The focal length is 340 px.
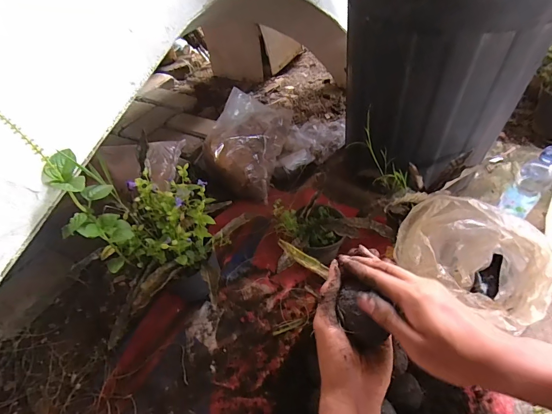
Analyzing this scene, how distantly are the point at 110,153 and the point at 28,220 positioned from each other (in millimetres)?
507

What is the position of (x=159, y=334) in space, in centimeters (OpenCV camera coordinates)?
(-24.9, 27.2, 73.1)

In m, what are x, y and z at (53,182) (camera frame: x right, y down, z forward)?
(-0.338, -0.038, 0.519)

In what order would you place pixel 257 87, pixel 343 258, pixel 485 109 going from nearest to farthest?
pixel 343 258, pixel 485 109, pixel 257 87

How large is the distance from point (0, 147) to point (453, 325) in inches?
23.34

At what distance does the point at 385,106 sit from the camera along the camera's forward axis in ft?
2.549

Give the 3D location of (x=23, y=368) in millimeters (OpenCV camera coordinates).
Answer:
(-518, 331, 701)

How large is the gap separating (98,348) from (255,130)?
0.653 m

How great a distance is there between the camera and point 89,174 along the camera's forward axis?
567 millimetres

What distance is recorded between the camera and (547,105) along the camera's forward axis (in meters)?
1.117

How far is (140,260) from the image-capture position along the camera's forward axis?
0.659m

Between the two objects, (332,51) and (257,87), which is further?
(257,87)

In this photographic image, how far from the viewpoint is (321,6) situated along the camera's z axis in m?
1.076

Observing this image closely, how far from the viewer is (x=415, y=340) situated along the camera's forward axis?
269 mm

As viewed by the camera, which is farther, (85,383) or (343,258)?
(85,383)

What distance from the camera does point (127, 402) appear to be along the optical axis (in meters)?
0.630

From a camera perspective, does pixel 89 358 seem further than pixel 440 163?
No

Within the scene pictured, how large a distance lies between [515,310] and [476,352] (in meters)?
0.405

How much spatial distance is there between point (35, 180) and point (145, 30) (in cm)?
34.7

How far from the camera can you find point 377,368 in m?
0.311

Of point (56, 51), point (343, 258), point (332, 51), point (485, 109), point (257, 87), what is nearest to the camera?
point (343, 258)

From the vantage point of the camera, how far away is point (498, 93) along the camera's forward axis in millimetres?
705

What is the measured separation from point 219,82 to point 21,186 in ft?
3.886
